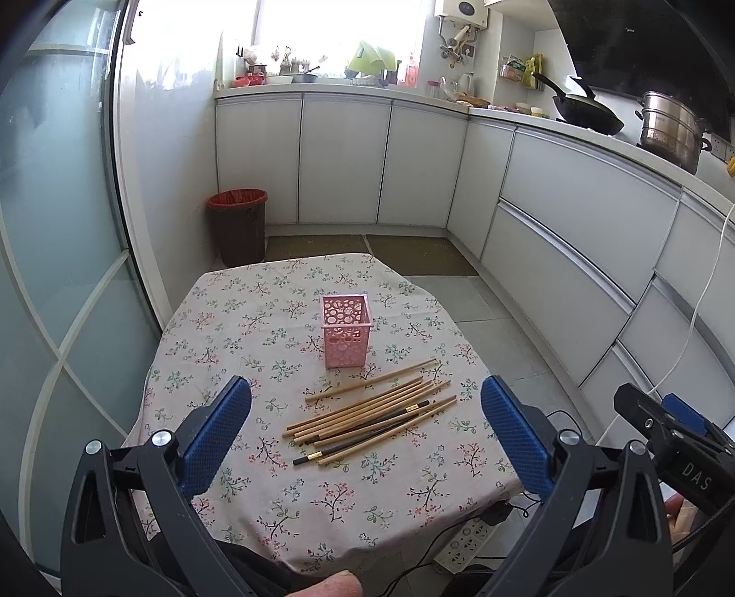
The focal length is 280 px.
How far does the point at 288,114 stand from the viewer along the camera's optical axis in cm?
98.9

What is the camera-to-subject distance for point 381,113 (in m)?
1.06

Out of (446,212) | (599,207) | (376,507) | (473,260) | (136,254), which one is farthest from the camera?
(446,212)

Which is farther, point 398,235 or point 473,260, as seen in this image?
point 398,235

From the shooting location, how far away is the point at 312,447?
13.49 inches

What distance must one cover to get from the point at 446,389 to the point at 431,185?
1160mm

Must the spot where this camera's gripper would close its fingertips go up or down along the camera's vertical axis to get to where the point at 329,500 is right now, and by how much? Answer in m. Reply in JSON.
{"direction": "down", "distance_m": 0.212}

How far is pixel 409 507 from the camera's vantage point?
0.28m

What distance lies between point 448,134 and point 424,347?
1.13 metres

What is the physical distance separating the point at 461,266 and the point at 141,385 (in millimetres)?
1324

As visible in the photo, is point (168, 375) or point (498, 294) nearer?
point (168, 375)

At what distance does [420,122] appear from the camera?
110.9cm

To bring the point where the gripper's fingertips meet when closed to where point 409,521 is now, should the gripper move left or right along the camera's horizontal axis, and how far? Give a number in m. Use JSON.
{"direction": "right", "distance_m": 0.051}

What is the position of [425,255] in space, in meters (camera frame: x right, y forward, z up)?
(0.282, 1.358, 0.225)

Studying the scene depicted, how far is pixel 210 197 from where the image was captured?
1.00m

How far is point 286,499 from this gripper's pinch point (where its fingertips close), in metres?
0.28

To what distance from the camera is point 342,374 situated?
1.485ft

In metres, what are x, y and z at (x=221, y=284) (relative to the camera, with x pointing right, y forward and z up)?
(-0.346, 0.607, 0.040)

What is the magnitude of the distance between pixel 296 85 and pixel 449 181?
0.88m

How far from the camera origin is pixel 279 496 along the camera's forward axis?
0.915ft

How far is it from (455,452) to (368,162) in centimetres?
121.6

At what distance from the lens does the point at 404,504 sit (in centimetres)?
28.9

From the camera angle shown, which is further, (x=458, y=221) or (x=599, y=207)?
(x=458, y=221)

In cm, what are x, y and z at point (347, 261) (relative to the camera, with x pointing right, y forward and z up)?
(-5.2, 71.3, 10.0)

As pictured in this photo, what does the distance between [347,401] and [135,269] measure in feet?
1.47

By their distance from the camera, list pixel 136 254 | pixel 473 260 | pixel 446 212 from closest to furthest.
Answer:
pixel 136 254, pixel 473 260, pixel 446 212

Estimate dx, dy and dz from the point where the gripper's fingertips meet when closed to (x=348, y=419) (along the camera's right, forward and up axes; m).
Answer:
(-0.027, 0.252, -0.134)
